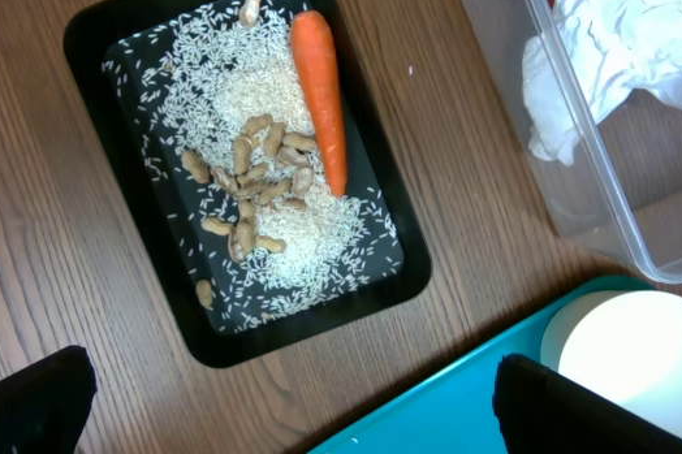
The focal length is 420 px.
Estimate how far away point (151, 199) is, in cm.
32.8
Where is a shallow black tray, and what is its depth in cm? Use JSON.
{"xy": [145, 5], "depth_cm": 30.3}
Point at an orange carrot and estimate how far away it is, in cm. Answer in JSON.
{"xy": [313, 43], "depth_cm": 29.4}
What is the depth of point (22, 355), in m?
0.346
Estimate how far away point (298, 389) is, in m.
0.348
